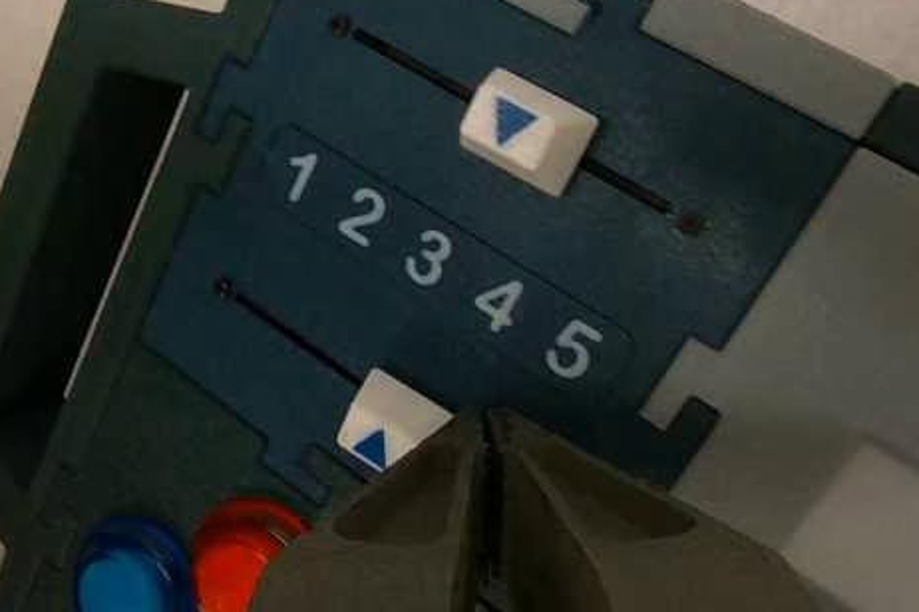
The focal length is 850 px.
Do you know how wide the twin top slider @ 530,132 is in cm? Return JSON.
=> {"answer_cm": 1.4}
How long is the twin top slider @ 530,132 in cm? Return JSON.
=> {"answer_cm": 1.9}
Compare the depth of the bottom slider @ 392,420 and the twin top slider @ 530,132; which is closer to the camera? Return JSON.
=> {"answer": "twin top slider"}
